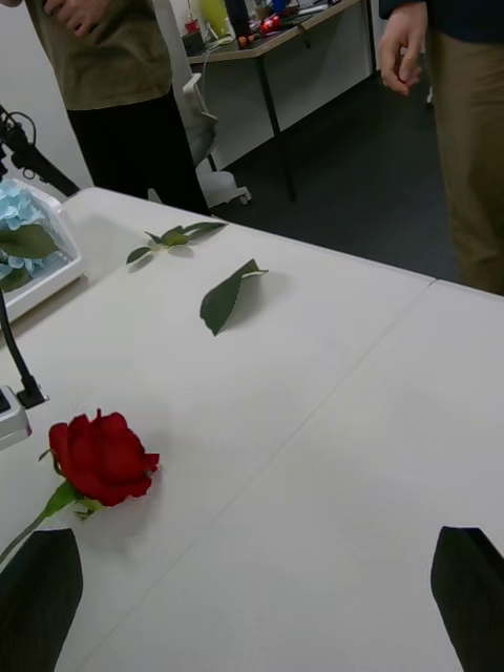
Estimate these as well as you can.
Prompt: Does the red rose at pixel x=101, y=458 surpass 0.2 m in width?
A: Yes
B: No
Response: B

